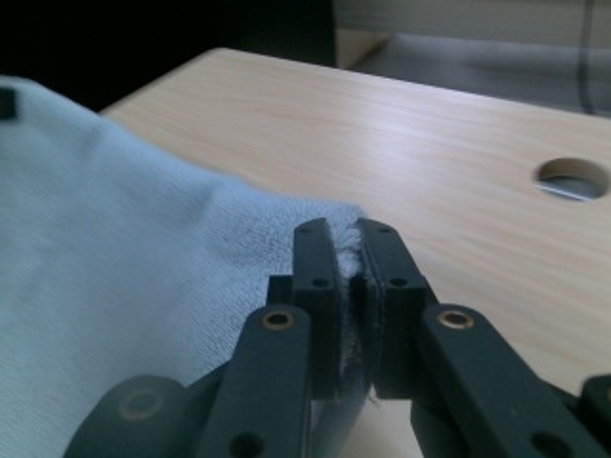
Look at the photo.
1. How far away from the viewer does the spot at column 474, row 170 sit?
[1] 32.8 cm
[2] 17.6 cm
[1] 32.8 cm
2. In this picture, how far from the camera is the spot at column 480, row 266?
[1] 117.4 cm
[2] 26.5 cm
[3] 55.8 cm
[2] 26.5 cm
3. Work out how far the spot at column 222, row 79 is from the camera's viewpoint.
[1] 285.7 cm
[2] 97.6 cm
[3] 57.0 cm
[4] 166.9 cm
[3] 57.0 cm
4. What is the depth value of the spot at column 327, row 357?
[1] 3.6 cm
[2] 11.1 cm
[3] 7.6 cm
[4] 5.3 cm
[3] 7.6 cm
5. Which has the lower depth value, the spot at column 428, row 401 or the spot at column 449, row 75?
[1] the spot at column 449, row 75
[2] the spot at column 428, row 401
[2] the spot at column 428, row 401
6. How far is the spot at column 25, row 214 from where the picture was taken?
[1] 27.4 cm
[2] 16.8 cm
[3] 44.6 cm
[1] 27.4 cm
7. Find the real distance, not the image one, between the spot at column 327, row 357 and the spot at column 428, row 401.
1.9 cm
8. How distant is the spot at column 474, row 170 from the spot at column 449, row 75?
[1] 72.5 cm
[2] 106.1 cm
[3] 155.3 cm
[3] 155.3 cm
